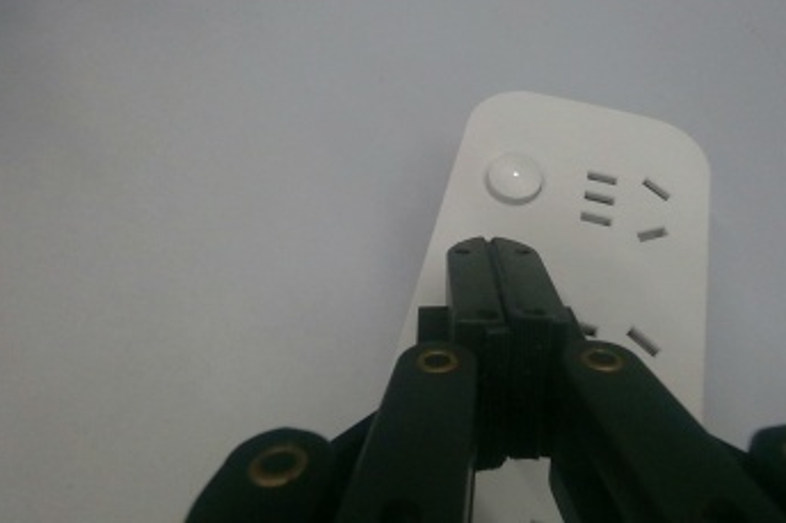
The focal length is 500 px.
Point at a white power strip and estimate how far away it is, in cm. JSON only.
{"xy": [581, 181], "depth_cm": 13.1}
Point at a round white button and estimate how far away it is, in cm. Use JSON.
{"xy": [512, 179], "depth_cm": 12.9}
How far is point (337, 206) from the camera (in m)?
0.163
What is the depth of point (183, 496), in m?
0.125
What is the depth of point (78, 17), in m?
0.200
